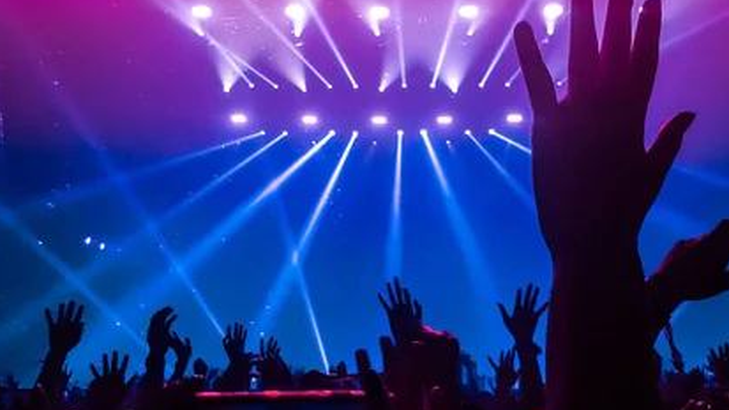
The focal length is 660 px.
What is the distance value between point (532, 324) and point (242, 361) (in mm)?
2159

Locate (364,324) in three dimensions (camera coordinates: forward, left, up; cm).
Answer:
(1737, -1, -314)

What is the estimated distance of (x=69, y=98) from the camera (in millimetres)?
12872

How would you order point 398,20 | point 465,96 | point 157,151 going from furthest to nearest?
point 157,151, point 465,96, point 398,20

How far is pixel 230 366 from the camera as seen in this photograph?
490 centimetres

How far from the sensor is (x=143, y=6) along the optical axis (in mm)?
10096

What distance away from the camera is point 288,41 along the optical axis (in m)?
11.4

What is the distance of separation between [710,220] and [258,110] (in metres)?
11.2

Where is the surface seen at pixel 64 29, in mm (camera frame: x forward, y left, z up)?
(10500, 4760, 2791)

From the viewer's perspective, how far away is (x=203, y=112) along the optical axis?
14255mm

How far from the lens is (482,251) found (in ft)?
56.6

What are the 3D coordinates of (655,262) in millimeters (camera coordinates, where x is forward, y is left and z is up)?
(17072, -7665, -1508)

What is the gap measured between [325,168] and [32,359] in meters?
8.88

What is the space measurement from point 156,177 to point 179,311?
4122 millimetres

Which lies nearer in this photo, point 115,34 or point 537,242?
point 115,34

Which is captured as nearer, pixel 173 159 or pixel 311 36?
pixel 311 36

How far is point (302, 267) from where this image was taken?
1739 centimetres

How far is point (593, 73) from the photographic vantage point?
1.08 meters

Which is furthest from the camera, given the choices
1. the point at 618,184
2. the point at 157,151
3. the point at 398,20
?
the point at 157,151

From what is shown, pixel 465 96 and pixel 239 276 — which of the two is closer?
pixel 465 96

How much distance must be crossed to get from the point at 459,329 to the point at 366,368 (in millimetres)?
16766

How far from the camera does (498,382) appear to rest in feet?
16.4

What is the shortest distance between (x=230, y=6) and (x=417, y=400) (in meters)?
8.90
